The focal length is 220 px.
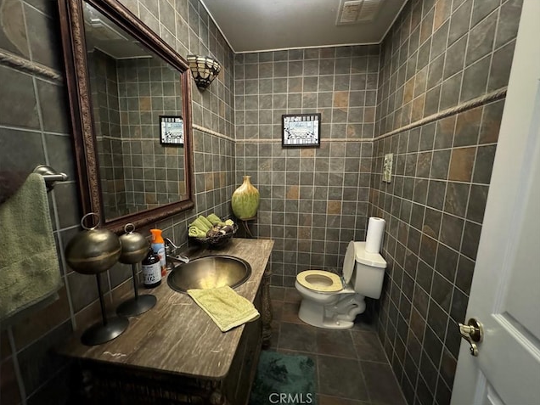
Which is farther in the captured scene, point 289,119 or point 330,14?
point 289,119

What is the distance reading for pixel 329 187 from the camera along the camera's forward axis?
88.4 inches

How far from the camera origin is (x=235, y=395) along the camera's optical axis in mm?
911

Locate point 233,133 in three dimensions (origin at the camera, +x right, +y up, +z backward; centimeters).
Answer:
(-38, 71, -225)

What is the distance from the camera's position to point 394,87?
5.47ft

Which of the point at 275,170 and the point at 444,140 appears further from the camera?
the point at 275,170

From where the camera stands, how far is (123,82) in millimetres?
952

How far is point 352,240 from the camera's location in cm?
225

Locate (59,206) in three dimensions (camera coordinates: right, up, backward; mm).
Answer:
(-659, -13, -681)

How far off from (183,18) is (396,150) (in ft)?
5.39

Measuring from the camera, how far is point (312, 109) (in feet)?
7.09

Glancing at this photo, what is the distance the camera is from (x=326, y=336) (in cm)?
181

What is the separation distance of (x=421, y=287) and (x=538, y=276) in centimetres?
87

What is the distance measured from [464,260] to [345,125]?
5.25 feet

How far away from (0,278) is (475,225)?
1.41 metres

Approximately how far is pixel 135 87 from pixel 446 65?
4.90 feet

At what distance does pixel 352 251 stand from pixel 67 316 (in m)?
1.84

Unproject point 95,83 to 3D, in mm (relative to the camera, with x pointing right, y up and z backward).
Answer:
(-633, 431, -790)

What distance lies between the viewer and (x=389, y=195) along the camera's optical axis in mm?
1686

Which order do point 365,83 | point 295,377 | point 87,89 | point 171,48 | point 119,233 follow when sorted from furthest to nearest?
point 365,83 > point 295,377 > point 171,48 > point 119,233 > point 87,89

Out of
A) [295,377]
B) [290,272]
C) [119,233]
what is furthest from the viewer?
[290,272]

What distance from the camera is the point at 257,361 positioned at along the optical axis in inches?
56.2

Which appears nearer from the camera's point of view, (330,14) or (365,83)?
(330,14)
